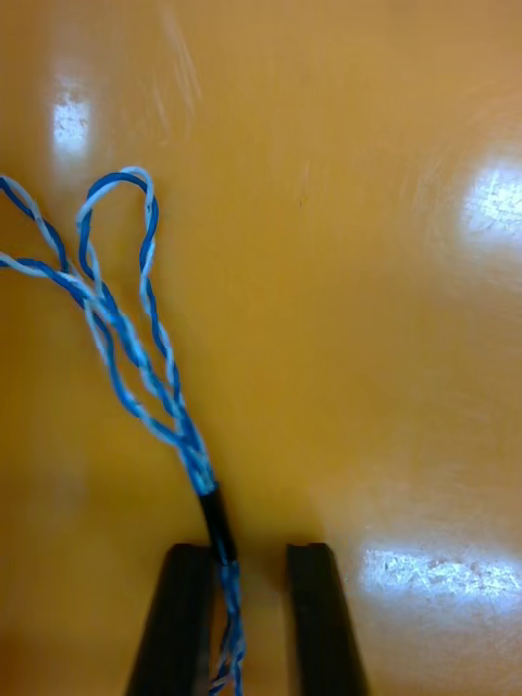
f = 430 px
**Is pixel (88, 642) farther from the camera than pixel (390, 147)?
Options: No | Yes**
Yes

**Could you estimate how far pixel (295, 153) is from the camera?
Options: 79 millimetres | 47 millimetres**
79 millimetres

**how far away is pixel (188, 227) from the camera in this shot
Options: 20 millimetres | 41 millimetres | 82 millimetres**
82 millimetres

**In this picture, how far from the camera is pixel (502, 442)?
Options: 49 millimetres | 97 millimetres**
97 millimetres

